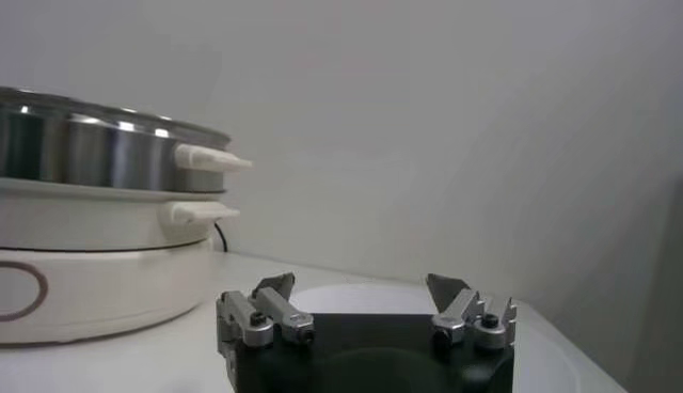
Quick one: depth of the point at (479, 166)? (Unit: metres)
0.685 m
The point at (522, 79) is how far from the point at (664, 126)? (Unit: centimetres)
26.9 cm
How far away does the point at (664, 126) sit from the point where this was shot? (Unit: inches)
25.2 in
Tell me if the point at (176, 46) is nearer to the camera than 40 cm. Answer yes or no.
no
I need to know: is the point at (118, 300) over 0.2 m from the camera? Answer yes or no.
yes
